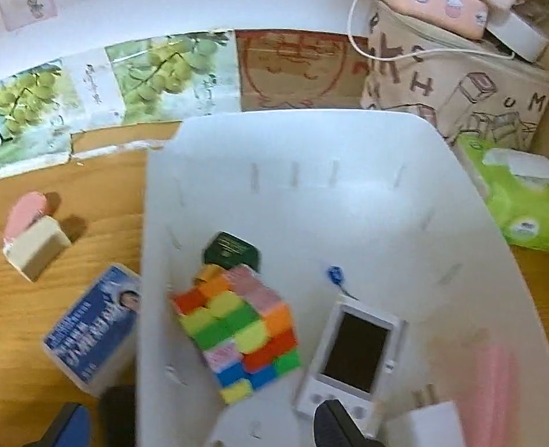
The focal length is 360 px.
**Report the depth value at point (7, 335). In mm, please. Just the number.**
234

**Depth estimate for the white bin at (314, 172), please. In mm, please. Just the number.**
338

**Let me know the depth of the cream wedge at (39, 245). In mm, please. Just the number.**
268

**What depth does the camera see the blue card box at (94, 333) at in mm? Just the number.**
210

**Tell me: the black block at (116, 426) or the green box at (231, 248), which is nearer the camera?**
black block

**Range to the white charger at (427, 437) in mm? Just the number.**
170

